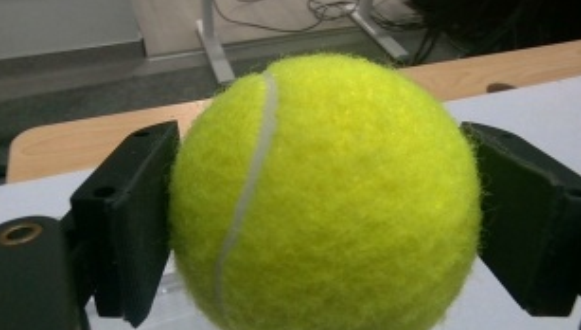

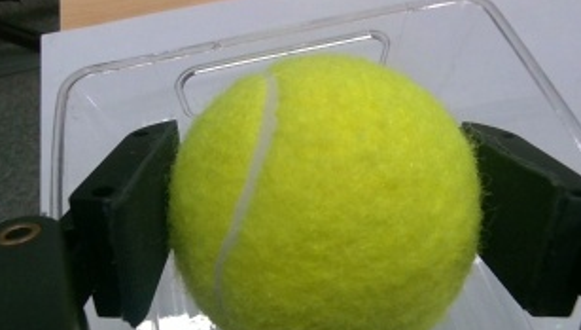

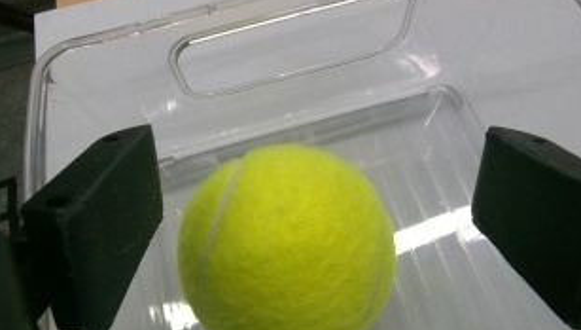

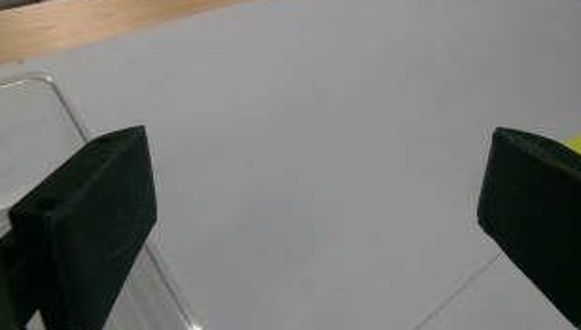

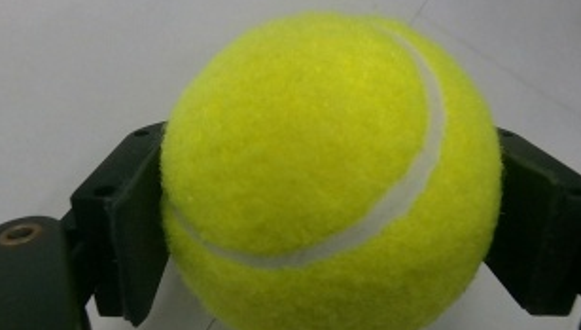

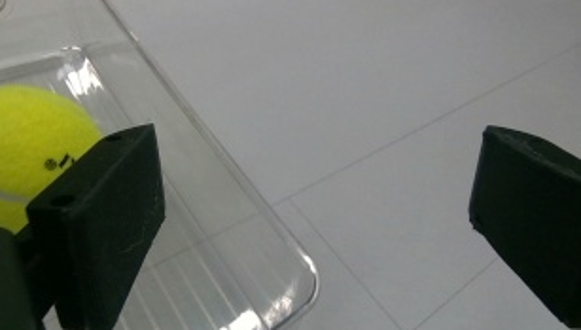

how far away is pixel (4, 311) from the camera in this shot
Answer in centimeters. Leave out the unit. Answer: 5.4
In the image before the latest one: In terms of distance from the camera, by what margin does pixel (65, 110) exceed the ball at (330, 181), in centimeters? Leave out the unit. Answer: 6.0
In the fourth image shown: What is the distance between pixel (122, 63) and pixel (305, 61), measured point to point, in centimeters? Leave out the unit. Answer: 14.2
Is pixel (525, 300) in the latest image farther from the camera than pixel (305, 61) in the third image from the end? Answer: no
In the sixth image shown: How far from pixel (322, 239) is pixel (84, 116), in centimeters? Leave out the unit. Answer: 12.3
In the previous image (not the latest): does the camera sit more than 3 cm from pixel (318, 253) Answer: yes
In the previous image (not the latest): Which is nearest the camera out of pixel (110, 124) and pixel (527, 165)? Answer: pixel (527, 165)
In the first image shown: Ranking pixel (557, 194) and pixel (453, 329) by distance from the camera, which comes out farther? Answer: pixel (453, 329)
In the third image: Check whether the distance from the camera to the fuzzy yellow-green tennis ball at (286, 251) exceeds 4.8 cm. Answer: yes
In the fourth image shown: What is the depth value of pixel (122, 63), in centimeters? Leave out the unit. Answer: 31.1
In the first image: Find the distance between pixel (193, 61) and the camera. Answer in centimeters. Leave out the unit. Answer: 178.5
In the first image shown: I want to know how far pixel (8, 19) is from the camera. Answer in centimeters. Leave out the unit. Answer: 152.5
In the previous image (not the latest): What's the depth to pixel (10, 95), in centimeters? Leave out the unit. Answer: 12.2
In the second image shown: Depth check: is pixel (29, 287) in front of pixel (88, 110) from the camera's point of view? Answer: yes
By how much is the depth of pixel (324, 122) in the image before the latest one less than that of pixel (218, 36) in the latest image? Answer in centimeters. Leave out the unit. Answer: 25.6
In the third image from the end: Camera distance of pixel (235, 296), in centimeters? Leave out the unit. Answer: 20.8
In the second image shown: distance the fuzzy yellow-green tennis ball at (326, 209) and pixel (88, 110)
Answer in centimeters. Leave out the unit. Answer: 11.8
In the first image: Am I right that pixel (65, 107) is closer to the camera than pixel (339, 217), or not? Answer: no
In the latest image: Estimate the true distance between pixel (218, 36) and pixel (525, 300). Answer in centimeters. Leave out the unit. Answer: 26.7
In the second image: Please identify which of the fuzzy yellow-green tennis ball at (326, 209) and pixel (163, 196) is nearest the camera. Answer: fuzzy yellow-green tennis ball at (326, 209)
